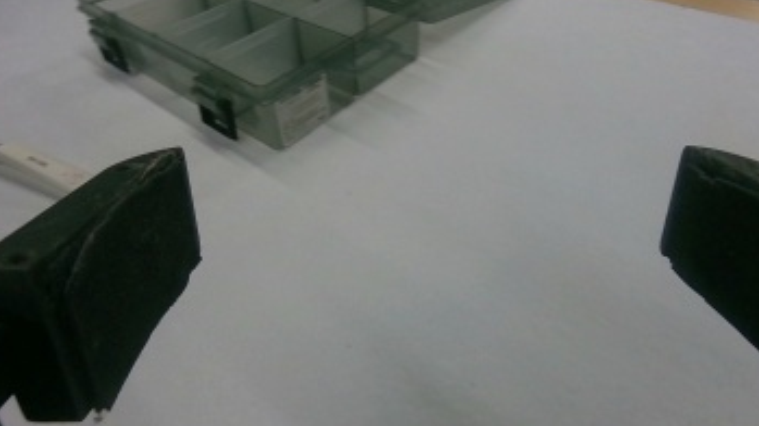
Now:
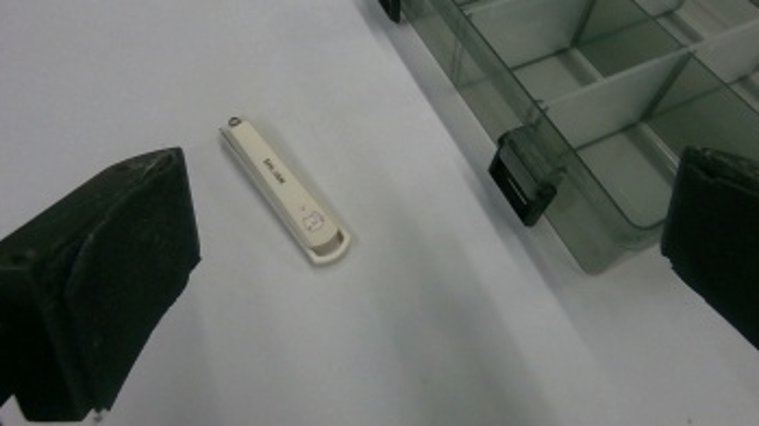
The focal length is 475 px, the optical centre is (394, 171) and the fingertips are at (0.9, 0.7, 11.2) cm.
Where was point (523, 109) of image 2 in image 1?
[198, 67]
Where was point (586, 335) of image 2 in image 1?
[282, 178]
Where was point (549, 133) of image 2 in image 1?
[217, 73]
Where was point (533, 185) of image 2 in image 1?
[215, 103]
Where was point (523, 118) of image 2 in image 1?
[199, 71]
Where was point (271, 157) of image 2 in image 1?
[33, 155]
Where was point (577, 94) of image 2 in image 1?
[228, 48]
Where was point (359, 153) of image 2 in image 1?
[111, 145]
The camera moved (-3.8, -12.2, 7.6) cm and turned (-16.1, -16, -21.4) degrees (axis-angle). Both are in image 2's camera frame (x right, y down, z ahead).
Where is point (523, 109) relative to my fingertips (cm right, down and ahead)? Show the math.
In image 1: (198, 67)
Lens distortion: small
With the camera's turn undone = (198, 67) rotated by (16.1, 16, 21.4) degrees = (403, -119)
Disparity in y = -119 − 109 = -228 px
Pixels from centre = -119 − 171 = -290 px
Depth = (focal length × move down − pixels from centre × move ahead) ÷ disparity = (475 × (-12.2) − (-290) × 7.6) ÷ (-228) = (-5795 − (-2204)) ÷ (-228) = -3591 ÷ (-228) = 15.8 cm
Right of the camera = (x − centre x) × depth ÷ focal length = (523 − 394) × 15.8 ÷ 475 = 4.3 cm
Down from the camera = (y − centre y) × depth ÷ focal length = (109 − 171) × 15.8 ÷ 475 = -2.1 cm
From the fingertips = (right, down, depth) − fingertips = (4.3, -2.1, 15.8) − (0.9, 0.7, 11.2) = (3.4, -2.8, 4.6) cm
Between the fingers? no
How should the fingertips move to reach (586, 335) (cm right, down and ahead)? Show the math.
In image 1: (282, 178)
Lens distortion: small
With the camera's turn undone = (282, 178) rotated by (16.1, 16, 21.4) degrees = (443, 27)
Disparity in y = 27 − 335 = -308 px
Pixels from centre = 27 − 171 = -144 px
Depth = (focal length × move down − pixels from centre × move ahead) ÷ disparity = (475 × (-12.2) − (-144) × 7.6) ÷ (-308) = (-5795 − (-1094.4)) ÷ (-308) = -4700.6 ÷ (-308) = 15.3 cm
Right of the camera = (x − centre x) × depth ÷ focal length = (586 − 394) × 15.3 ÷ 475 = 6.2 cm
Down from the camera = (y − centre y) × depth ÷ focal length = (335 − 171) × 15.3 ÷ 475 = 5.3 cm
From the fingertips = (right, down, depth) − fingertips = (6.2, 5.3, 15.3) − (0.9, 0.7, 11.2) = (5.3, 4.6, 4.1) cm
Between the fingers? no
